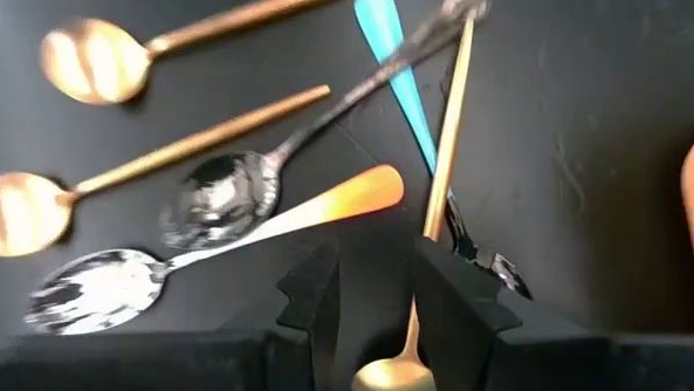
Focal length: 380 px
**Question:** Work out how far the dark silver spoon at <221, 198> is from the gold spoon handle at <446, 134>. (Unit: mm) Leave out the unit.
**Answer:** 103

**Question:** What's the camera depth reading for the gold spoon handle at <446, 134>? (Unit: mm) Leave out the unit.
**Answer:** 162

**Question:** depth of the teal handle at <406, 95>
(Unit: mm) Leave out the unit.
**Answer:** 165

**Question:** Tell me: point <447, 338> or point <14, 306>, which is nearer the camera?
**Answer:** point <447, 338>

**Question:** Could you check which is nearer to the camera, point <41, 159> or point <692, 79>?
**Answer:** point <692, 79>

